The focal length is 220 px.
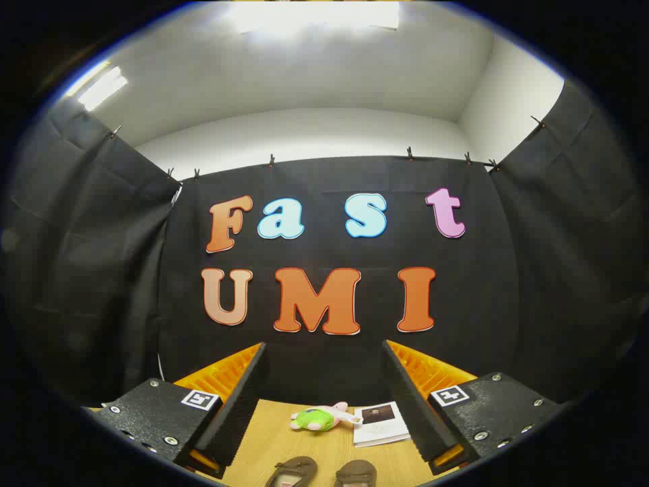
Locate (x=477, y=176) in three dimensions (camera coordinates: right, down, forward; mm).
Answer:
(903, -469, 1027)

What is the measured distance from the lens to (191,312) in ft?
3.094

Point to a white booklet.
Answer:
[381, 423]

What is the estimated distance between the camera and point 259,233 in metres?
1.053

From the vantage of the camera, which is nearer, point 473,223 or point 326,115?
point 473,223

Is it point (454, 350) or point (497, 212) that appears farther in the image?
point (497, 212)

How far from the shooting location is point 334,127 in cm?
190.7

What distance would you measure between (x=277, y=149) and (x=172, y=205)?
109.3 centimetres

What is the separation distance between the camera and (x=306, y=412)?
1.580 ft

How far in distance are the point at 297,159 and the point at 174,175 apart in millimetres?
985

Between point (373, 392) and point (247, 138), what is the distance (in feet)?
8.160

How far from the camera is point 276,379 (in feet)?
2.523

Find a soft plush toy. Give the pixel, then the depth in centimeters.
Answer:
[322,418], 44.4 centimeters

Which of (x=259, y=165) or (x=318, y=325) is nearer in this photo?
(x=318, y=325)

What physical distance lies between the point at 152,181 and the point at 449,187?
175.3 centimetres

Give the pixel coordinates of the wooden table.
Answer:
(271, 433)

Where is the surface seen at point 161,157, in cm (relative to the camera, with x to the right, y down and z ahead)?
(-203.9, -127.6, 202.3)

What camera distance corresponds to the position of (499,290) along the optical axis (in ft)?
2.549

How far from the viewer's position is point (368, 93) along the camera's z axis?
1.785 m

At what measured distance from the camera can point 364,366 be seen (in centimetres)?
75.2
